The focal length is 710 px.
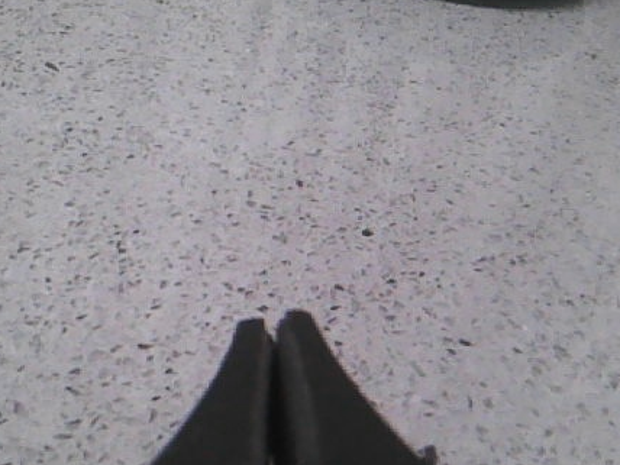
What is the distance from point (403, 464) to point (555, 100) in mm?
242

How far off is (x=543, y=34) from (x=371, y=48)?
0.305 feet

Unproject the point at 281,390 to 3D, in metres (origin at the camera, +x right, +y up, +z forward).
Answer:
(-0.004, -0.020, 0.092)

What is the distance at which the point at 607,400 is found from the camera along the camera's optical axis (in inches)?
6.98

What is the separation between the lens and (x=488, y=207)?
0.742 feet

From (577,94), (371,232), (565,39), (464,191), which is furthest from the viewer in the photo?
(565,39)

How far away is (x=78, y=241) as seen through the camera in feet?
0.607

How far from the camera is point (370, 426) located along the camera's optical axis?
82 millimetres

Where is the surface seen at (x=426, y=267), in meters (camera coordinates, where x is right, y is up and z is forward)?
(0.032, -0.010, 0.201)

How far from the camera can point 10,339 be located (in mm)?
160

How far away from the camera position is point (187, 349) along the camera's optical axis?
166 mm

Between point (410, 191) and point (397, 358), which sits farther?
point (410, 191)

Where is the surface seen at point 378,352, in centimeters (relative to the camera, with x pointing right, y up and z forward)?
(1.7, -2.9, 17.6)

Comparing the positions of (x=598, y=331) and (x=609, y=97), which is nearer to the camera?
(x=598, y=331)

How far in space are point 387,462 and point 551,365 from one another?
0.119 m

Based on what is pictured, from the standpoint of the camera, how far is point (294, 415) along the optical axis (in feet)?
0.282

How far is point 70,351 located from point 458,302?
9.9cm

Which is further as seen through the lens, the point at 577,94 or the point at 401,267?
the point at 577,94

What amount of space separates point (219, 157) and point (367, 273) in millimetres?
63

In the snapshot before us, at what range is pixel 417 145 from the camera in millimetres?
246

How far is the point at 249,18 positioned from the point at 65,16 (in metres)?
0.076

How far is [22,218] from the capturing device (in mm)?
188

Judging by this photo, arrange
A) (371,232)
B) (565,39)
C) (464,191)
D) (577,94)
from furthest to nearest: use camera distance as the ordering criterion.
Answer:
(565,39), (577,94), (464,191), (371,232)
